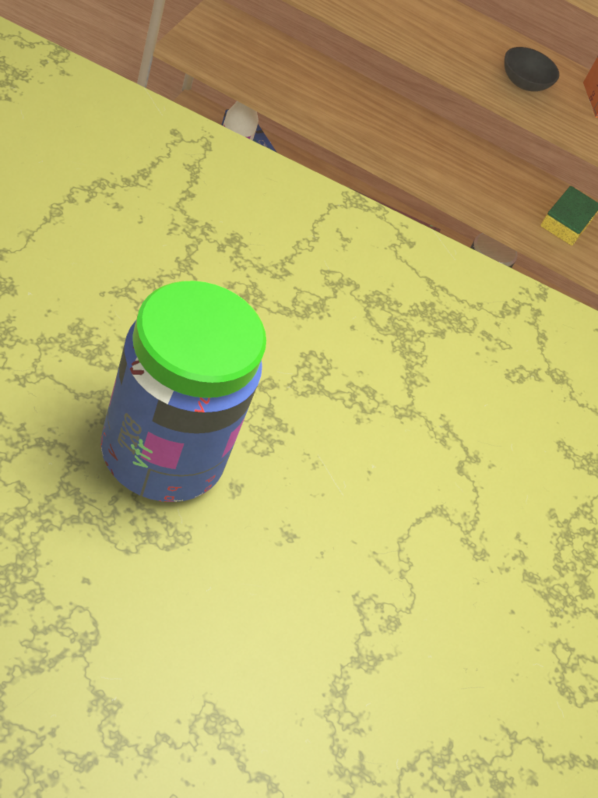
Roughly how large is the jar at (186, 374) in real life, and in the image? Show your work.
Actual size ~ 10.9 cm
Edges: (141, 495), (219, 286)
Size in the image = sqrt((219 - 141)**2 + (495 - 286)**2) = 223 px
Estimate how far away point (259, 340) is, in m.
0.54
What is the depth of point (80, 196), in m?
0.71
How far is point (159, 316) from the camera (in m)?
0.54
